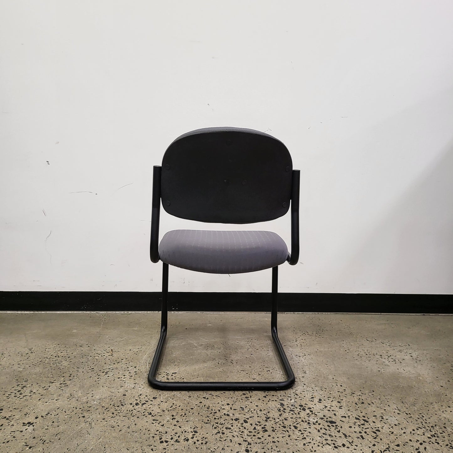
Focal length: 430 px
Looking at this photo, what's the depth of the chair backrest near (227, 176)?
4.4ft
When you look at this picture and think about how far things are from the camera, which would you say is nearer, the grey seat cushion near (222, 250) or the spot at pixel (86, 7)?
The grey seat cushion near (222, 250)
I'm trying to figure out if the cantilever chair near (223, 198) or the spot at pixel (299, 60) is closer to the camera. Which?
The cantilever chair near (223, 198)
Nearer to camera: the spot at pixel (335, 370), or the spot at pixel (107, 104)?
The spot at pixel (335, 370)
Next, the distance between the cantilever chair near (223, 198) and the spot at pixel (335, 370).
2.6ft
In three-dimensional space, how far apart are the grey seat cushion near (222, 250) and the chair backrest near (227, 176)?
0.8ft
